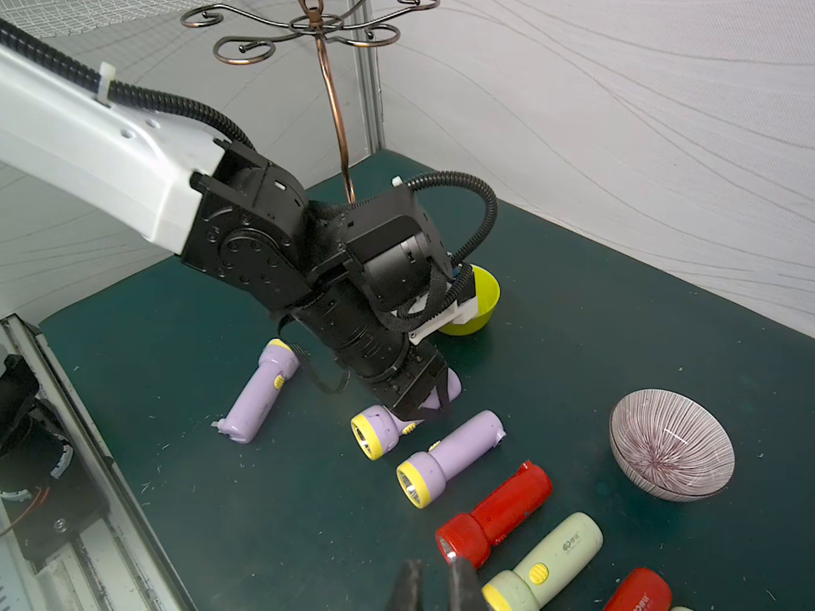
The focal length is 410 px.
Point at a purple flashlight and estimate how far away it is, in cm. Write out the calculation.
Pixel: (241, 423)
Endpoints: (229, 436), (289, 348)
Size in pixels = sqrt((289 - 229)^2 + (436 - 348)^2) = 107 px
Physical size: about 12.1 cm
Distance from the camera = focal length * physical size / size in pixels = 410 * 12.1 / 107 = 46.4 cm
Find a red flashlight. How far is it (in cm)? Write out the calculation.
Pixel: (473, 532)
Endpoints: (447, 560), (539, 467)
Size in pixels = sqrt((539 - 447)^2 + (560 - 467)^2) = 131 px
Physical size: about 12.3 cm
Distance from the camera = focal length * physical size / size in pixels = 410 * 12.3 / 131 = 38.5 cm
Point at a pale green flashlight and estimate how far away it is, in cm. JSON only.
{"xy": [526, 585], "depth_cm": 33.8}
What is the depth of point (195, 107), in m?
0.241
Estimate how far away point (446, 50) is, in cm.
75.4
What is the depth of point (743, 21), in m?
0.475
